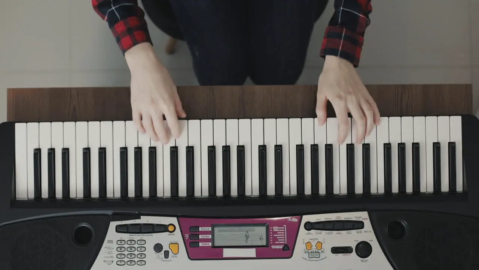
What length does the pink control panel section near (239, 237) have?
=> 20.6 cm
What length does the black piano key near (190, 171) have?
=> 9.1 cm
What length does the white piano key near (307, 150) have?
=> 13.9 cm
